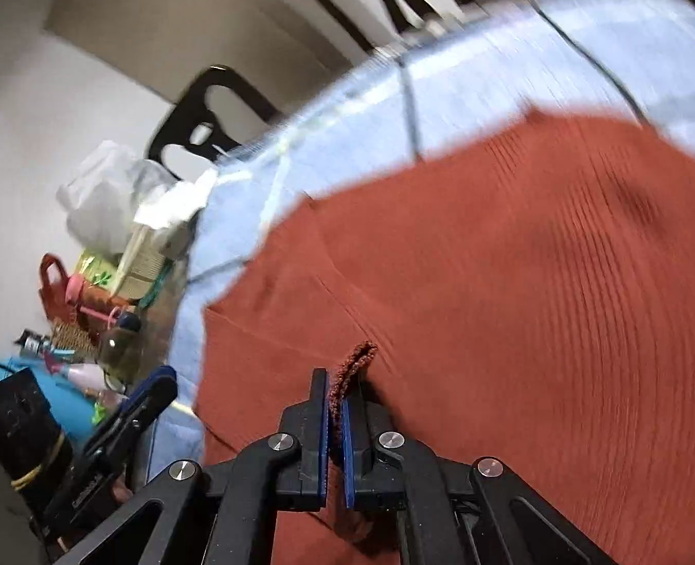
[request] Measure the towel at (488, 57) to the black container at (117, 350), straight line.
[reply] ~0.690 m
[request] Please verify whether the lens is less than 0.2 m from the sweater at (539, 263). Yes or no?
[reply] Yes
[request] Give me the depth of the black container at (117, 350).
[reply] I'd say 0.471 m.
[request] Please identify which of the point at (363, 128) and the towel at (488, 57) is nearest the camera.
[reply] the towel at (488, 57)
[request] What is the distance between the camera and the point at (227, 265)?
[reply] Estimated at 0.321 m.
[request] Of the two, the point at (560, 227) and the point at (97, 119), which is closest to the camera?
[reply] The point at (560, 227), it seems.
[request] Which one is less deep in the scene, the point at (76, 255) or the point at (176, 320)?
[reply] Going with the point at (176, 320).
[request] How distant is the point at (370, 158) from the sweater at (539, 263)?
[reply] About 0.160 m apart.
